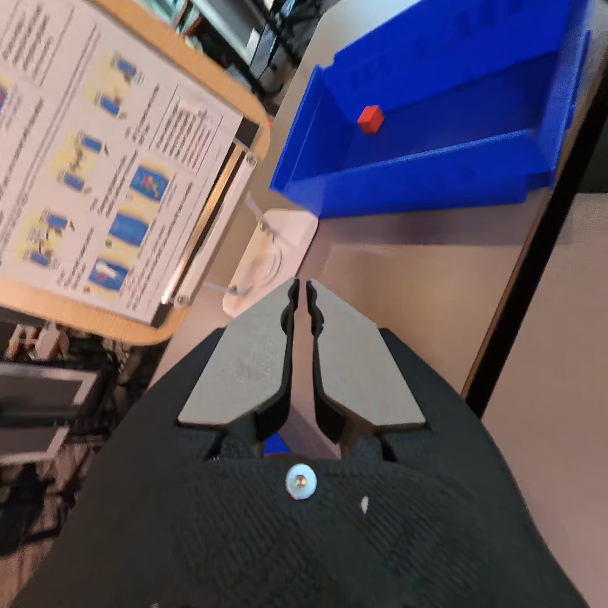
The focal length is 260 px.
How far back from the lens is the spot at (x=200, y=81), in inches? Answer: 11.5
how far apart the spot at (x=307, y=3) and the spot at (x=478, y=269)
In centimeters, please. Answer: 356.1
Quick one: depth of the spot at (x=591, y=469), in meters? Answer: 0.177
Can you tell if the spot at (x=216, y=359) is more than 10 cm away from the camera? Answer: No.
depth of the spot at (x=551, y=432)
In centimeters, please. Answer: 19.3
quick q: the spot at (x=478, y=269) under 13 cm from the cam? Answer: No.
